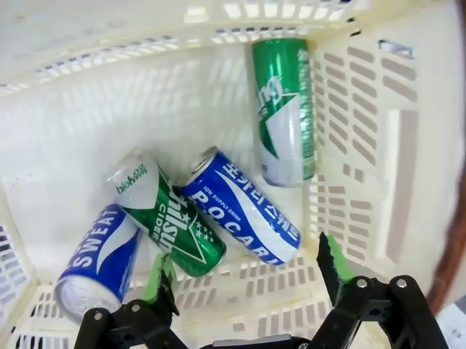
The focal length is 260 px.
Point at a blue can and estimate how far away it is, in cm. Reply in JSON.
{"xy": [243, 208], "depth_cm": 23.3}
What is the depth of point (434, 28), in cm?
8.4
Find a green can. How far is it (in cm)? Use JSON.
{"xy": [286, 108], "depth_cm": 21.6}
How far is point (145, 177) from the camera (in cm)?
21.4
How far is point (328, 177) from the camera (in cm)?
23.8
